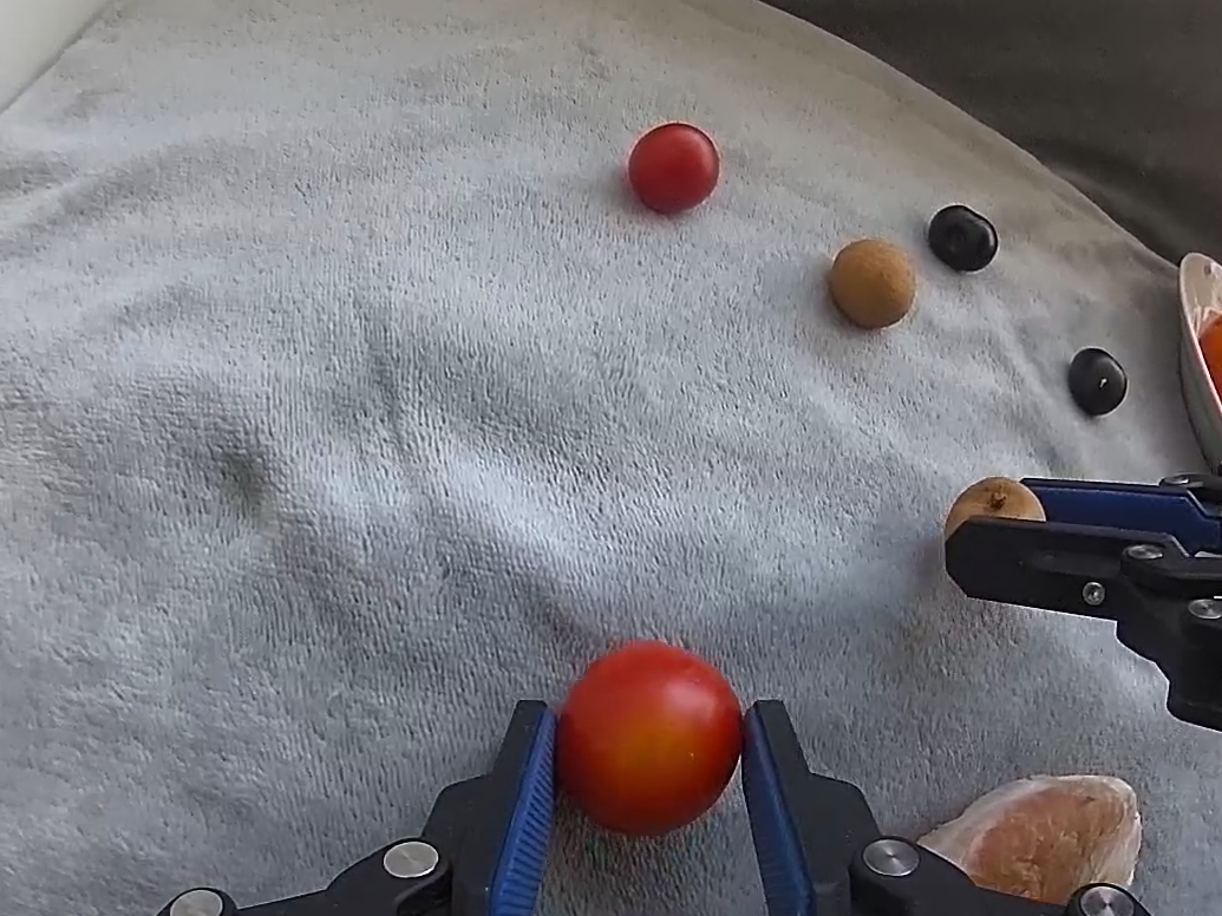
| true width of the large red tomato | 3.0 cm. |
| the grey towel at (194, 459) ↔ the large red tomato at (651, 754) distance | 10.5 cm. |
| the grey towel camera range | 12.4 cm. |
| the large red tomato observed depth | 10.7 cm. |
